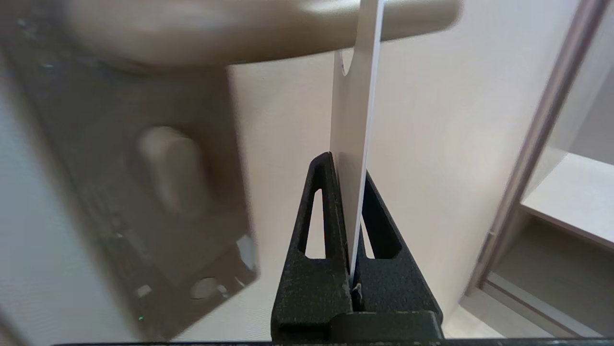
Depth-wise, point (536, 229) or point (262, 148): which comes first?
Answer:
point (262, 148)
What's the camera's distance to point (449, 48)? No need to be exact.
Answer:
about 365 millimeters
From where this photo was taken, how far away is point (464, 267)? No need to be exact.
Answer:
about 903 millimeters
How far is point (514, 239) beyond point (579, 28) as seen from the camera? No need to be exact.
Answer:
about 460 millimeters
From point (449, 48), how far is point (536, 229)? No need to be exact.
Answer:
about 1217 millimeters
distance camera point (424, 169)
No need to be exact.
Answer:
about 445 millimeters
